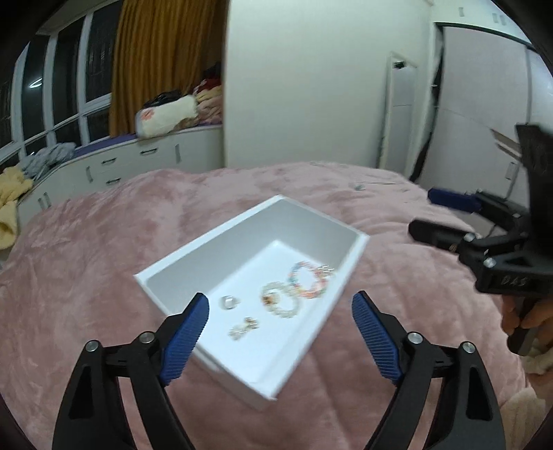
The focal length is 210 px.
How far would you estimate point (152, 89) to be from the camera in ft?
4.243

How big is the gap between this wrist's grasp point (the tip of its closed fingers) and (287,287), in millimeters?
226

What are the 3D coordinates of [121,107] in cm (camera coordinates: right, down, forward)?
(-142.0, -118.4, 123.3)

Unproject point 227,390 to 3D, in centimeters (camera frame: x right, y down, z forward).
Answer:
(-6.1, 18.2, 20.2)

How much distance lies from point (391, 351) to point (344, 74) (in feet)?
5.049

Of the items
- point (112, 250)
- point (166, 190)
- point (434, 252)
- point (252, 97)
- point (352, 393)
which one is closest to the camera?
point (352, 393)

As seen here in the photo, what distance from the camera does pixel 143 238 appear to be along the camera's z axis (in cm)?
33.8

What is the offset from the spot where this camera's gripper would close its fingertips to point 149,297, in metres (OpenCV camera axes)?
(-0.135, 0.026, 0.056)

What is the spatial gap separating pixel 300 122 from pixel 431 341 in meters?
1.291

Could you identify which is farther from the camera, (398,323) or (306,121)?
(306,121)

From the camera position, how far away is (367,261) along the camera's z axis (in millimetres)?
414

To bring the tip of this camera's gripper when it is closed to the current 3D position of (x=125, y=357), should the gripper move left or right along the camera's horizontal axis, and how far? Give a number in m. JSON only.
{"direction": "left", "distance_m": 0.061}

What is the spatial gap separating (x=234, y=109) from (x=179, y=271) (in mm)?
1080

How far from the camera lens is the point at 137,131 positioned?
42.45 inches

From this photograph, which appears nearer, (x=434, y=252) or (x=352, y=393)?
(x=352, y=393)

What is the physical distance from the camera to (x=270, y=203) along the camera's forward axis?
37.2 centimetres

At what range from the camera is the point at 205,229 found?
427 mm

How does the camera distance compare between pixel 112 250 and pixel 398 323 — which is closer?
pixel 398 323

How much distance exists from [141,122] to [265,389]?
1588mm

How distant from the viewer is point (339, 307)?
324 mm

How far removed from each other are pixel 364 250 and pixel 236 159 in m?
1.002

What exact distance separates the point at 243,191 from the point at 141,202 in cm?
28.0

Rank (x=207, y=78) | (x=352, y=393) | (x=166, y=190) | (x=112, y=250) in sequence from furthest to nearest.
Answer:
(x=207, y=78) → (x=166, y=190) → (x=112, y=250) → (x=352, y=393)

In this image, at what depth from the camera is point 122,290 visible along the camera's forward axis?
0.813ft

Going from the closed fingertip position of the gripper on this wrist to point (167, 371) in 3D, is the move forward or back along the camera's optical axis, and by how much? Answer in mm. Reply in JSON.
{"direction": "back", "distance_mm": 69}

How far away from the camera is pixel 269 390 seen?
13.3 cm

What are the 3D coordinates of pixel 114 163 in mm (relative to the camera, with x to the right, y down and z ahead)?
(-1231, -569, 1168)
